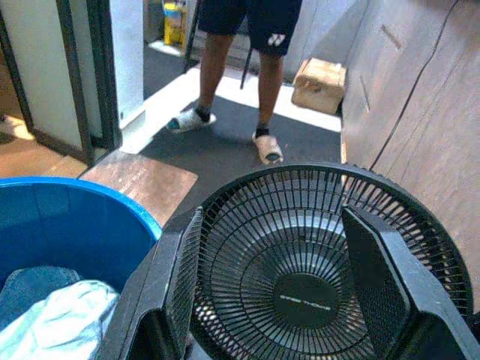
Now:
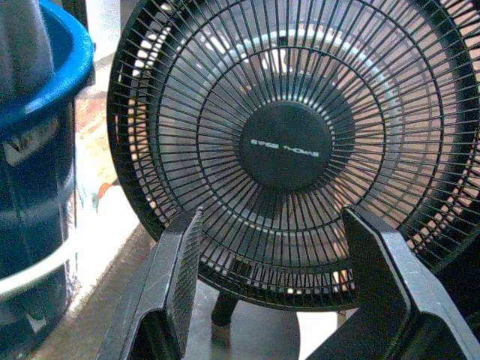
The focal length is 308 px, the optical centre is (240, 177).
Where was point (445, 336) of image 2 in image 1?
on the gripper
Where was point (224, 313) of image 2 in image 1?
out of view
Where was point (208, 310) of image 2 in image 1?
out of view
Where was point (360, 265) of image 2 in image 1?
on the gripper
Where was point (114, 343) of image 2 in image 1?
on the gripper
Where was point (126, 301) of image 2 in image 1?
on the gripper
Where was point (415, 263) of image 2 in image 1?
on the gripper
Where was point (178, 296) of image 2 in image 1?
on the gripper
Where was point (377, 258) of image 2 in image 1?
on the gripper
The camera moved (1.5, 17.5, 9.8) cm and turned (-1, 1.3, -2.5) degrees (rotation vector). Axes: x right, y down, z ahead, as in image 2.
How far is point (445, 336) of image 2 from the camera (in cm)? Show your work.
In image 1: it moves with the camera, so can't triangulate
Estimated depth ≈ 6.5 cm
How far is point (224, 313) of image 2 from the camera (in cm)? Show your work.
In image 1: out of view, so can't triangulate
Estimated depth ≈ 59.6 cm
